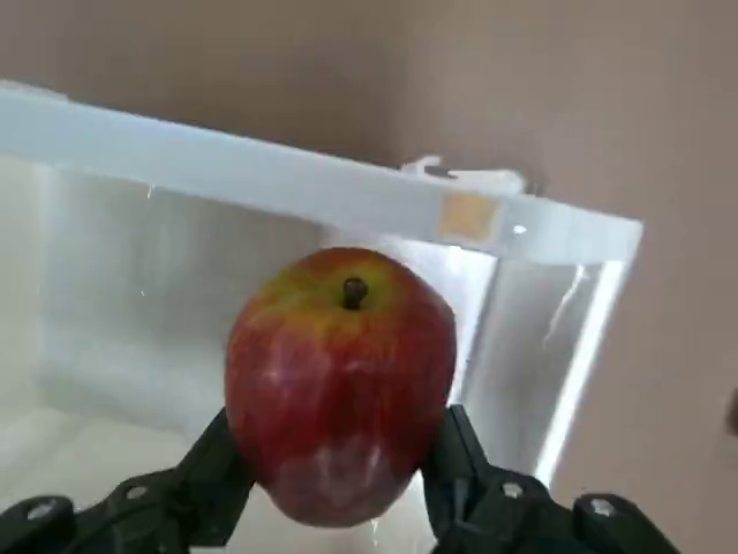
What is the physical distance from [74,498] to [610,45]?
273 mm

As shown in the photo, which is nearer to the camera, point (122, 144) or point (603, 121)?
point (122, 144)

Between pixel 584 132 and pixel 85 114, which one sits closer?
pixel 85 114

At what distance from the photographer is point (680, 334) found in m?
0.198

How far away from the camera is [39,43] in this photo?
0.569 feet

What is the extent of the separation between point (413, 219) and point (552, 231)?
0.086 ft

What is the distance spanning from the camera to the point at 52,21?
0.172 m

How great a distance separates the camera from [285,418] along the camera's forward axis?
96 mm

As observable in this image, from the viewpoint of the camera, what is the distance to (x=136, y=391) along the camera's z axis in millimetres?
208

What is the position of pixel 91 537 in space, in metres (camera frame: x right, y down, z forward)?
(-0.054, 0.049, 0.085)

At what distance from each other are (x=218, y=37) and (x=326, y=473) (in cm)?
16.3

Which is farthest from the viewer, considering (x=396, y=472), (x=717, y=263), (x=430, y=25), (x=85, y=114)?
(x=717, y=263)

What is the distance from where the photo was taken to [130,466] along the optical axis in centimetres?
19.4

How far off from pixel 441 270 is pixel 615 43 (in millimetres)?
110

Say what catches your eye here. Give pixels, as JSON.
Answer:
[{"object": "red apple", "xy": [340, 383]}]

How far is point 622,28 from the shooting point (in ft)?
0.554

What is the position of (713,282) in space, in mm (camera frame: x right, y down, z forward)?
(148, 0, 192)

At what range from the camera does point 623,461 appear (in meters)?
0.214
